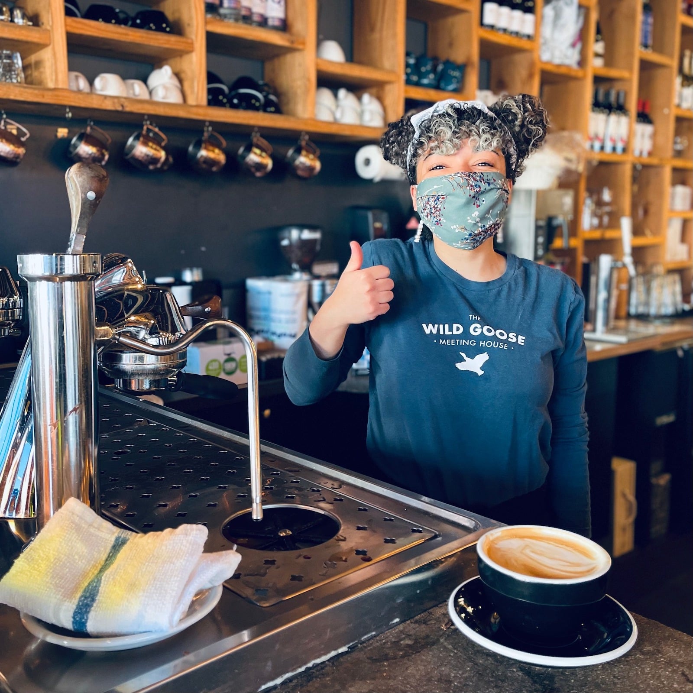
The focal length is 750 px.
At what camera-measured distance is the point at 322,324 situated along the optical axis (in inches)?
46.8

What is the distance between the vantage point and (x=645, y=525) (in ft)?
10.7

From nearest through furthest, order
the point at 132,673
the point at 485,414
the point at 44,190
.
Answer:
the point at 132,673
the point at 485,414
the point at 44,190

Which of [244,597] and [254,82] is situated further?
[254,82]

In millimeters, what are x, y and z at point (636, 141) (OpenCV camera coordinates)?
(1505, -1066, 3900)

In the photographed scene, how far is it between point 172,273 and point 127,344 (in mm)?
1812

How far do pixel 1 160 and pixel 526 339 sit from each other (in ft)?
5.04

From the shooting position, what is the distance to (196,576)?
2.19 feet

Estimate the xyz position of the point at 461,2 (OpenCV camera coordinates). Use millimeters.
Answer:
(443, -1324, 2891)

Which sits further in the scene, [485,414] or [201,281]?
[201,281]

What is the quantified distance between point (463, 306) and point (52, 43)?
1.30m

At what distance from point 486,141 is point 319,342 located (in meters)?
0.48

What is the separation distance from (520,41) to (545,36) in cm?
30

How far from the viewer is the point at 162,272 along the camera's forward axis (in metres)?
2.52

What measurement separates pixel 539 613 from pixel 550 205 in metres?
2.79

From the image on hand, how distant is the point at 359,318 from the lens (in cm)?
111

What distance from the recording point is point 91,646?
63 centimetres

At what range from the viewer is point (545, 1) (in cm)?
338

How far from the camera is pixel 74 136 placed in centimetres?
226

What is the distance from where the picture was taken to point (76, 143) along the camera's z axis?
2.19m

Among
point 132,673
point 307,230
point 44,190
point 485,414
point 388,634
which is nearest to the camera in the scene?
point 132,673

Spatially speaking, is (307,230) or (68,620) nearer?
(68,620)

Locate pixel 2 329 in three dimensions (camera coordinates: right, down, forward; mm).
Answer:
(-486, -24, 1060)
